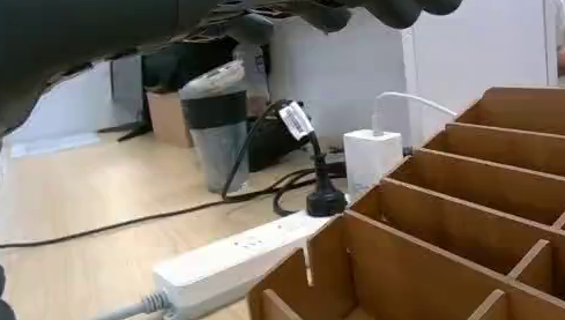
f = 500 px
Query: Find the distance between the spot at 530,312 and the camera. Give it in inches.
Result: about 5.7 in
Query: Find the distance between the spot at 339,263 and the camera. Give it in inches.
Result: about 9.9 in
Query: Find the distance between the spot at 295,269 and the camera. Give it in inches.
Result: about 9.6 in
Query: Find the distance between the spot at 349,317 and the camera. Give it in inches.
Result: about 10.0 in
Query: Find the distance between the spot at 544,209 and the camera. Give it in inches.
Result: about 7.5 in
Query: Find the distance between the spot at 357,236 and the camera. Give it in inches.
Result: about 9.4 in
